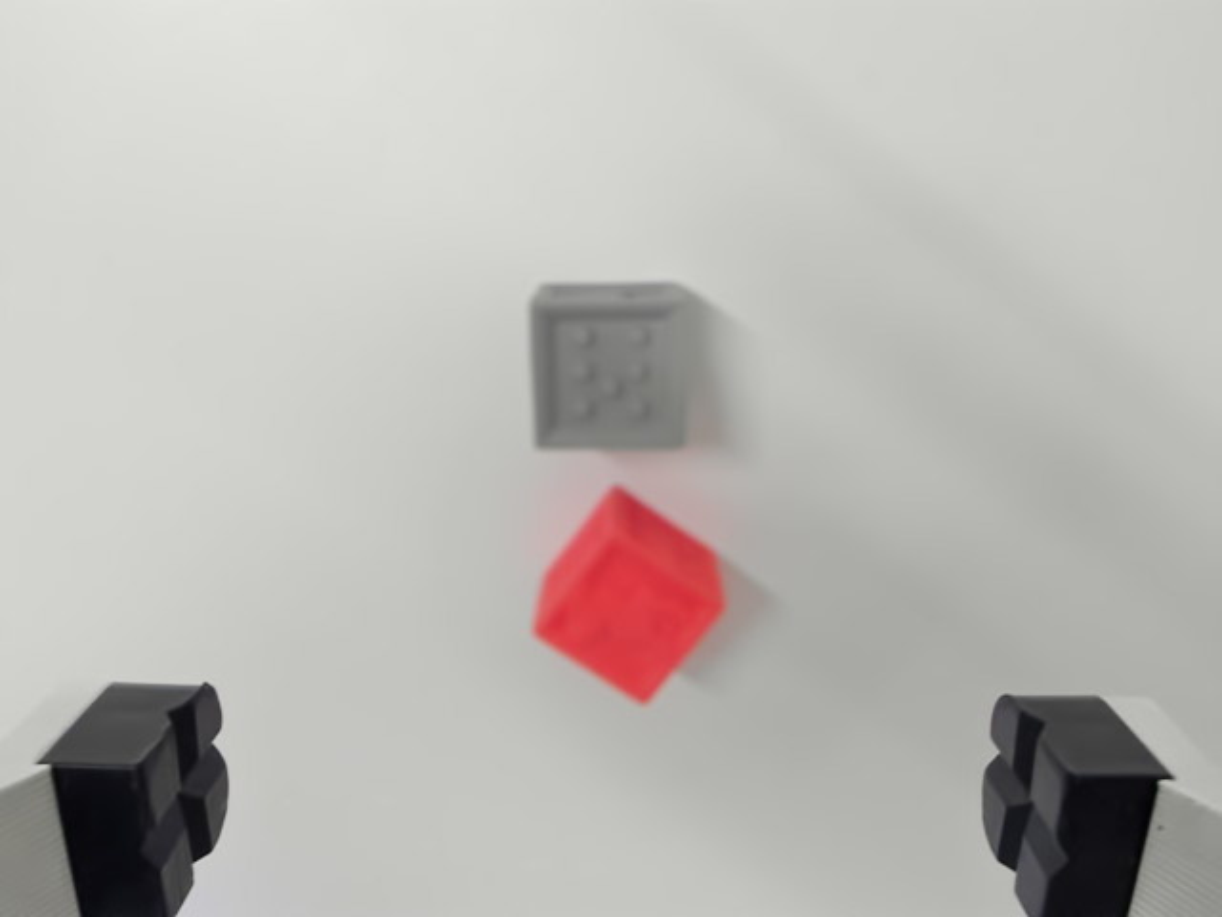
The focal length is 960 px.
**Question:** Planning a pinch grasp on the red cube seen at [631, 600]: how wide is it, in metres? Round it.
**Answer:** 0.07 m.

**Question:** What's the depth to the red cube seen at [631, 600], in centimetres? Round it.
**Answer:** 37 cm.

